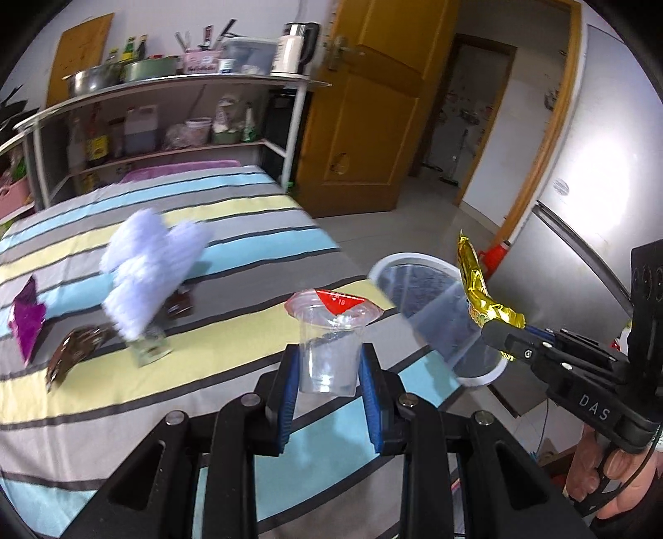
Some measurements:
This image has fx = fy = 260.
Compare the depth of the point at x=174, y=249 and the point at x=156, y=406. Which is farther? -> the point at x=174, y=249
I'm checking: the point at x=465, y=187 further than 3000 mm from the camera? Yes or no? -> no
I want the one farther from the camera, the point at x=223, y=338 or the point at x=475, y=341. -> the point at x=475, y=341
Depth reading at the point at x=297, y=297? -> approx. 107 mm
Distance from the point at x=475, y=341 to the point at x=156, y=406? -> approx. 442 mm
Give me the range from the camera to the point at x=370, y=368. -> approx. 96 mm
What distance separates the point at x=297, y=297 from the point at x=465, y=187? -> approx. 2689 mm
